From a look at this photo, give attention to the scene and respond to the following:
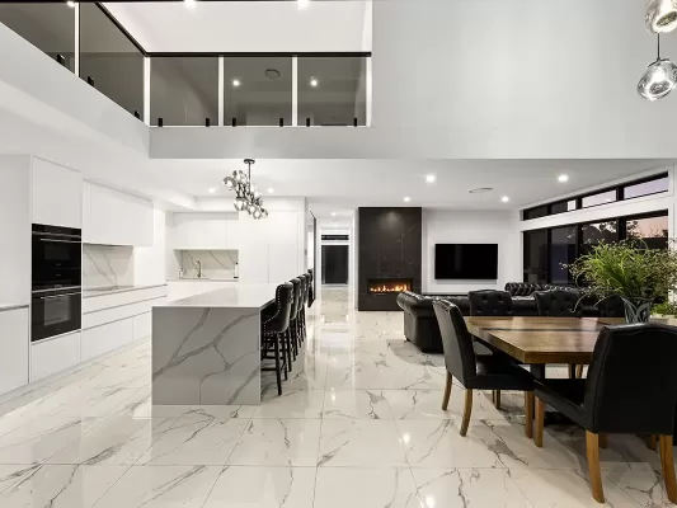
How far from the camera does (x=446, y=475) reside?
95.2 inches

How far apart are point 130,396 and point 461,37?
5.40 meters

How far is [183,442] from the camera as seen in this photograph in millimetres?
2774

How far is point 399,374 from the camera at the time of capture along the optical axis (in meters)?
4.42

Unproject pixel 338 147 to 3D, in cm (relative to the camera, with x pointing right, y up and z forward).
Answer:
(0, 131, 489)

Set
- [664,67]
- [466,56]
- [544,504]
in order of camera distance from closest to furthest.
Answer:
[544,504], [664,67], [466,56]

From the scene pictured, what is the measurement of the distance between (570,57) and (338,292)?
10.4m

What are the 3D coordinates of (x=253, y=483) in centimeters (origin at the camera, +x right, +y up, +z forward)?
(-50, -134, 230)

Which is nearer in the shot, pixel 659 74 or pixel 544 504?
pixel 544 504

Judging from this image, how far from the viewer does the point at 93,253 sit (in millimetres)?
5994

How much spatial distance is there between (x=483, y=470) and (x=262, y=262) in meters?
6.21

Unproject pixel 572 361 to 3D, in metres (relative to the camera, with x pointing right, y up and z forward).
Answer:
(1.45, -0.67, 2.48)

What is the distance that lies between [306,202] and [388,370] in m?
4.56

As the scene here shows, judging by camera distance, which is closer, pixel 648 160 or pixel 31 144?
pixel 31 144

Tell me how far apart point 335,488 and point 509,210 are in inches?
362

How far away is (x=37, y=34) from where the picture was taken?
3409 millimetres

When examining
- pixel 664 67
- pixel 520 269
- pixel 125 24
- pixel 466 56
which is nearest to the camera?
pixel 664 67

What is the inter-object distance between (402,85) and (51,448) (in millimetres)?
4875

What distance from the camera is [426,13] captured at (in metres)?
4.84

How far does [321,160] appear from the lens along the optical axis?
4.99m

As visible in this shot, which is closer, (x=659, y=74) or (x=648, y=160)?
(x=659, y=74)

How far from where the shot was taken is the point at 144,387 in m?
3.92

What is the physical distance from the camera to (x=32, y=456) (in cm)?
257
